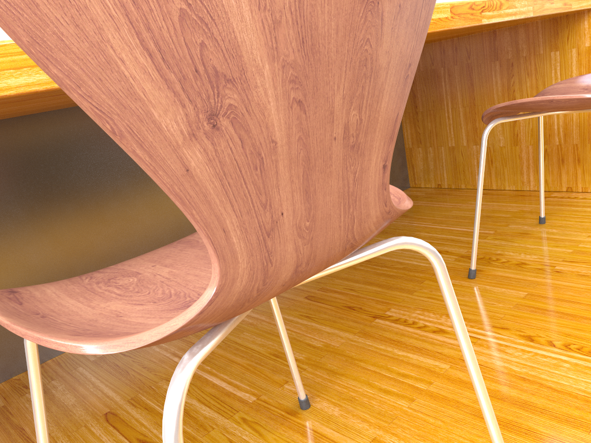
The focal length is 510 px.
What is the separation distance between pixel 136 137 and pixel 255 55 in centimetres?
9

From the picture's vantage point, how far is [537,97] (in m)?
0.99

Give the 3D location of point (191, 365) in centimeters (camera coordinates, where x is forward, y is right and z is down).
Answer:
(33, -7, 9)

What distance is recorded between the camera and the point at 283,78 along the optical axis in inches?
12.5

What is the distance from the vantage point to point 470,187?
1947 mm

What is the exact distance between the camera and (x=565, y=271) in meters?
1.15

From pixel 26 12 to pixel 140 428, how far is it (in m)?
0.81

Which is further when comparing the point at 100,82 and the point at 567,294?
the point at 567,294

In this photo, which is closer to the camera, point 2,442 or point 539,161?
point 2,442

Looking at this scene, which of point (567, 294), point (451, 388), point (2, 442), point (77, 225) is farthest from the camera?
point (77, 225)

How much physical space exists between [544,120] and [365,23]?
1537 millimetres

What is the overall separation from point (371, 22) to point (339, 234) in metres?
0.16

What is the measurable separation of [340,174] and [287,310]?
88 centimetres

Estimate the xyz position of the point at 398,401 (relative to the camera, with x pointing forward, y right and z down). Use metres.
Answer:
(0.83, 0.17, 0.29)

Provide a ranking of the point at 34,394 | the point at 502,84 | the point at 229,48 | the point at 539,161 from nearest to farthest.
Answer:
the point at 229,48 → the point at 34,394 → the point at 539,161 → the point at 502,84

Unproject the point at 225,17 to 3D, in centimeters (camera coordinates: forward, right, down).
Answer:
(28, -4, -11)

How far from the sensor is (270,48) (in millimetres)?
305

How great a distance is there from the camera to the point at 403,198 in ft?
1.65

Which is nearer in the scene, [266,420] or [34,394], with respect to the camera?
[34,394]

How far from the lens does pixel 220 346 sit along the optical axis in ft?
3.66

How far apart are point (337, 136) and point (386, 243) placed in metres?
0.15

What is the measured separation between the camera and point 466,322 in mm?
1023

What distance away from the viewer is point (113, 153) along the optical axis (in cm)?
128
